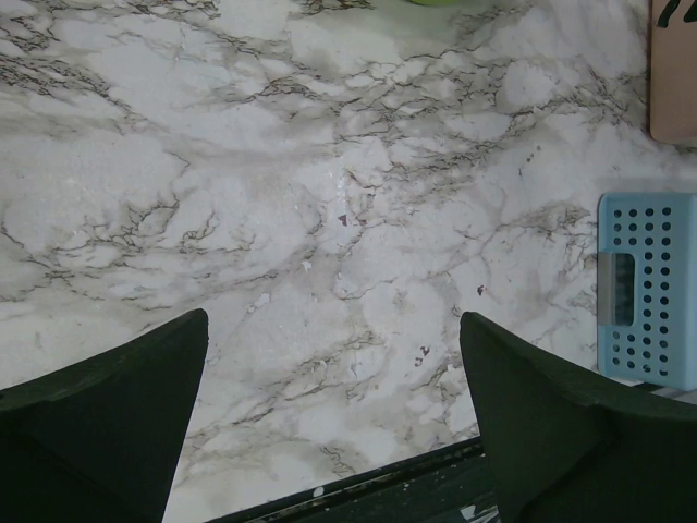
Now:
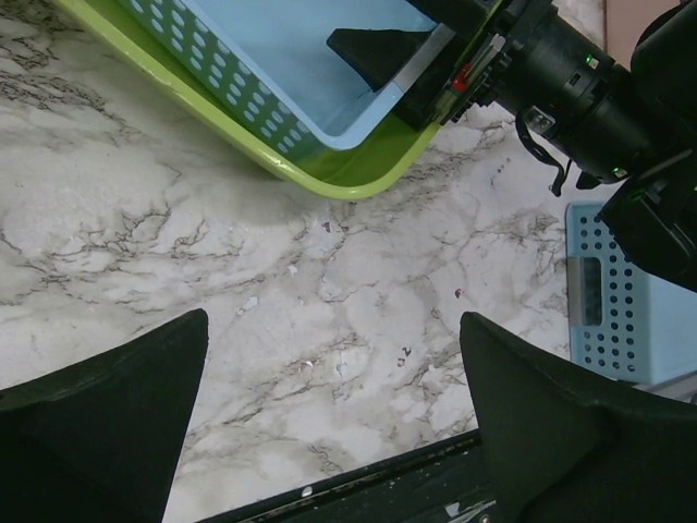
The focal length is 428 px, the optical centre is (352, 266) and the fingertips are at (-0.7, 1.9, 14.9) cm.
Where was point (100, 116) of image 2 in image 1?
[104, 102]
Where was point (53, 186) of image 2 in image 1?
[56, 177]
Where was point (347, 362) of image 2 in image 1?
[363, 361]
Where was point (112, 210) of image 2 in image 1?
[118, 203]
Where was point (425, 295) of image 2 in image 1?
[445, 292]
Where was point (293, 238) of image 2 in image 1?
[307, 231]
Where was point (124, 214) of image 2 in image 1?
[130, 206]
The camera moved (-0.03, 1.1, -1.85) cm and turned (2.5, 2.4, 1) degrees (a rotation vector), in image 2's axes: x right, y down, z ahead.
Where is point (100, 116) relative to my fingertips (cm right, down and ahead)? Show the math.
Match in image 1: (104, 102)
Lens distortion: small
Corrected for the turn = (104, 102) rotated by (-2.5, -2.4, -1) degrees = (81, 124)
Shift in x = 81 − 100 = -19 px
Pixels from centre = 81 − 352 = -271 px
Depth = (focal length × move right − pixels from centre × move ahead) ÷ shift = (428 × (-0.03) − (-271) × (-1.85)) ÷ (-19) = (-12.84 − 501.35) ÷ (-19) = -514.19 ÷ (-19) = 27.1 cm
Right of the camera ≈ -16.2 cm
Down from the camera ≈ -9.6 cm
From the fingertips = (right, down, depth) − fingertips = (-16.2, -9.6, 27.1) − (-0.7, 1.9, 14.9) = (-15.5, -11.5, 12.2) cm
Is that point where the fingertips would close? no
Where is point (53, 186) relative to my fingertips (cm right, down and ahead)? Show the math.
Match in image 1: (56, 177)
Lens distortion: small
Corrected for the turn = (56, 177) rotated by (-2.5, -2.4, -1) degrees = (30, 199)
Shift in x = 30 − 53 = -23 px
Pixels from centre = 30 − 352 = -322 px
Depth = (focal length × move right − pixels from centre × move ahead) ÷ shift = (428 × (-0.03) − (-322) × (-1.85)) ÷ (-23) = (-12.84 − 595.7) ÷ (-23) = -608.54 ÷ (-23) = 26.5 cm
Right of the camera ≈ -18.7 cm
Down from the camera ≈ -5.0 cm
From the fingertips = (right, down, depth) − fingertips = (-18.7, -5.0, 26.5) − (-0.7, 1.9, 14.9) = (-18.0, -6.9, 11.6) cm
Is that point where the fingertips would close? no
